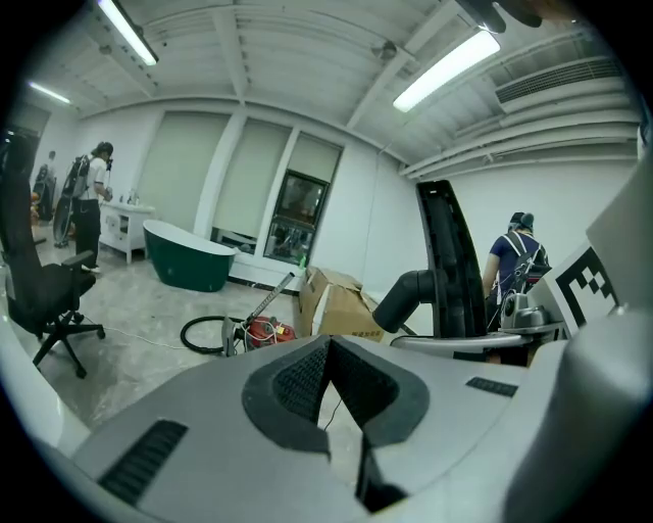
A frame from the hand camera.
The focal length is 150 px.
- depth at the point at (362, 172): 2.26 metres
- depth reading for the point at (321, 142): 2.18 metres
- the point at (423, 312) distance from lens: 1.86 metres
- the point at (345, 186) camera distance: 2.23 metres
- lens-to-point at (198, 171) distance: 1.70 metres
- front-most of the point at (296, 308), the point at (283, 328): the point at (283, 328)
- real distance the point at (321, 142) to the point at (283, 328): 2.68 metres
